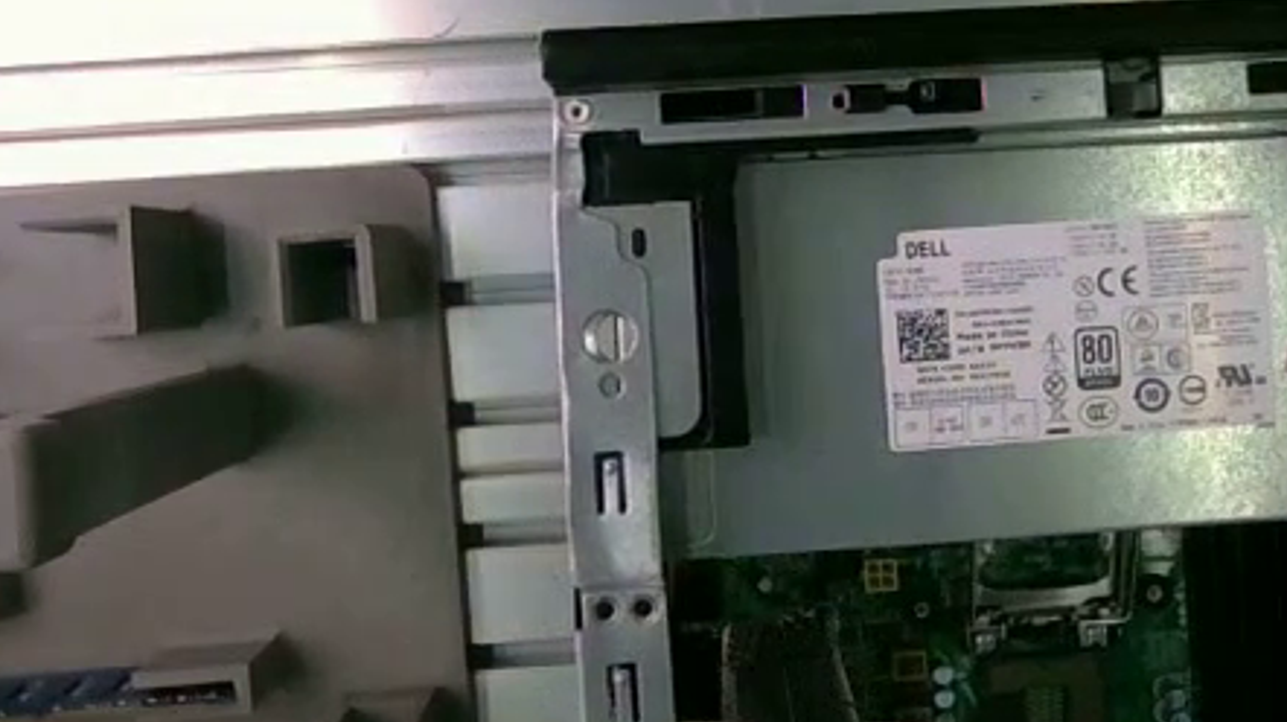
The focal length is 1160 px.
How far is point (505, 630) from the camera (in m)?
0.38
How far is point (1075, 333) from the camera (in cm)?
22.6
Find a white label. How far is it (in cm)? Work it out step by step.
Position in the image: (1067, 330)
Edge pixels: (884, 343), (1268, 317)
Apparent size = sqrt((1268 - 884)^2 + (343 - 317)^2) = 385 px
True size ≈ 7.7 cm
Distance = focal length * true size / apparent size = 1160 * 7.7 / 385 = 23.2 cm
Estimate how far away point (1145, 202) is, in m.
0.23
